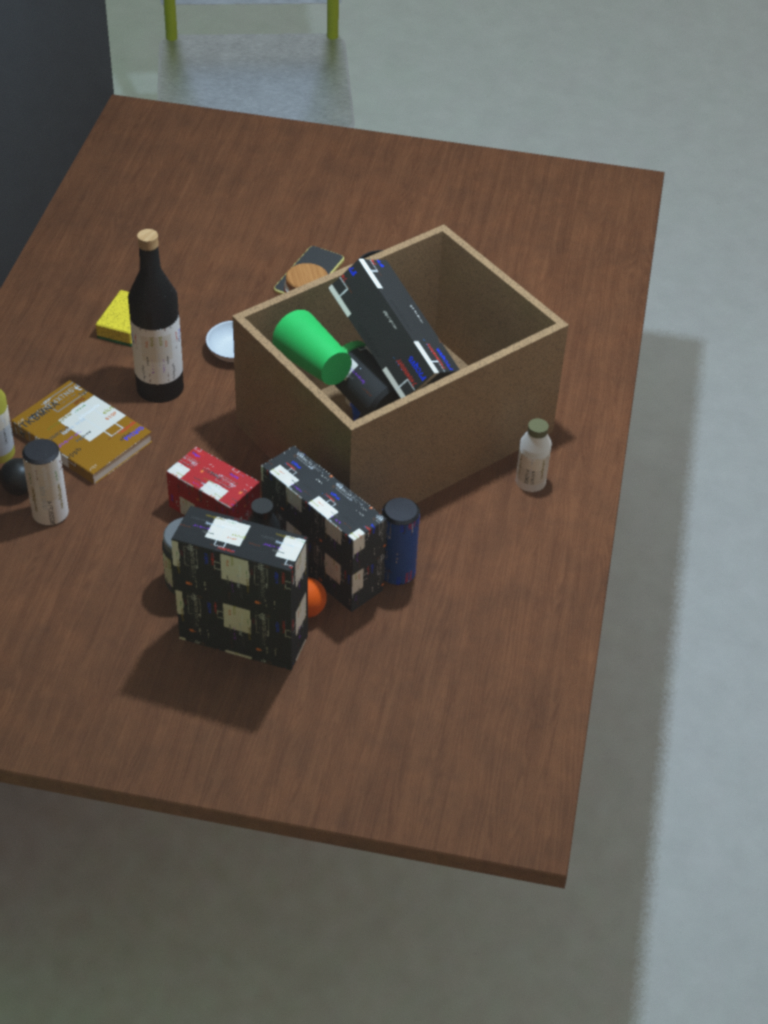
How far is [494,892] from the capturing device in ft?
9.508

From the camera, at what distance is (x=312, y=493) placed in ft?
7.608

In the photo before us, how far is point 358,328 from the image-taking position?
2442 mm

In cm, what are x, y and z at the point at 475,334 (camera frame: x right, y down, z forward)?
(14.7, -28.5, 268.3)

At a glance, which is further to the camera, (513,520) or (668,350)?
(668,350)

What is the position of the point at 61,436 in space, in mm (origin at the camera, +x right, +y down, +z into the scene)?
(-496, -116, 2565)

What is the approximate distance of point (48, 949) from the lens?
109.98 inches

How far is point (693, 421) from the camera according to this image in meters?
3.753

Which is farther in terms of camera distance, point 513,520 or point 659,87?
point 659,87

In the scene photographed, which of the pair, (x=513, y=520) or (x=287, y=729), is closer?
(x=287, y=729)

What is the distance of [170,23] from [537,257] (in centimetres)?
139.8

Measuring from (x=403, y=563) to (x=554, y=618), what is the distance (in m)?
0.229

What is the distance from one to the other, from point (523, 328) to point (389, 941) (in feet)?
3.488

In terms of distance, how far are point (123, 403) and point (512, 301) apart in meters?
0.637

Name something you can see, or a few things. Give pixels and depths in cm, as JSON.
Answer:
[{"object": "box", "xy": [392, 326], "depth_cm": 241.1}, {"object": "bottle", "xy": [534, 457], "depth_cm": 249.6}]

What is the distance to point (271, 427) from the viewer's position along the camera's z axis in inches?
99.43

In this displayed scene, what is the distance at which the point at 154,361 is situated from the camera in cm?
259.4

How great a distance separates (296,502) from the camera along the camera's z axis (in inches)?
91.70
